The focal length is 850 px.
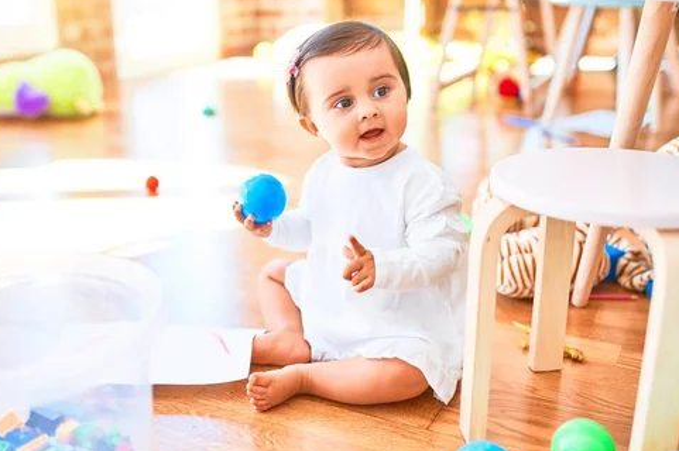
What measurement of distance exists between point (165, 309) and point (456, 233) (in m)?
0.49

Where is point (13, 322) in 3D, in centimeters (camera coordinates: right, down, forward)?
(-39, 11, 99)

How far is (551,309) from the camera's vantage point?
108 centimetres

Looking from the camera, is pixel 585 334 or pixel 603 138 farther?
pixel 603 138

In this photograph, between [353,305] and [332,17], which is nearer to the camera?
[353,305]

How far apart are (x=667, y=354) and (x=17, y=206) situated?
1.40 metres

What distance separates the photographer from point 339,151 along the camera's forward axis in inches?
41.2

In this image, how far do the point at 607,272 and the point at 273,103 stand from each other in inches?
68.4

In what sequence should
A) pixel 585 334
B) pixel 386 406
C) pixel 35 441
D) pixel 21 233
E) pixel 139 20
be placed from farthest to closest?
pixel 139 20 → pixel 21 233 → pixel 585 334 → pixel 386 406 → pixel 35 441

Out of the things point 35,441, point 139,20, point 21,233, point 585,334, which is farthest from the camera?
point 139,20

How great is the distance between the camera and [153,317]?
0.79 meters

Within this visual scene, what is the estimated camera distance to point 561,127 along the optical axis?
242 cm

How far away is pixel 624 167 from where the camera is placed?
2.97ft

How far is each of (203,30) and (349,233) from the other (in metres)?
2.99

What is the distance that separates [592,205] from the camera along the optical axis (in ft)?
2.53

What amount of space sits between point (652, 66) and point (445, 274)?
408mm

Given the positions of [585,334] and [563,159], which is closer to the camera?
[563,159]

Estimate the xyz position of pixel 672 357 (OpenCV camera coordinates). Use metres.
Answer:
(0.30, 0.12, 0.77)

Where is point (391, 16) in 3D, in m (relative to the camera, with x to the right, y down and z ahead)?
(0.25, -1.02, 4.13)

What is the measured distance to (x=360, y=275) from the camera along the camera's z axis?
939mm

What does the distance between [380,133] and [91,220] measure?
858 millimetres

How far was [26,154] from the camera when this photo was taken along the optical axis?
87.6 inches

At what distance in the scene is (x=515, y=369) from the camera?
1114 mm
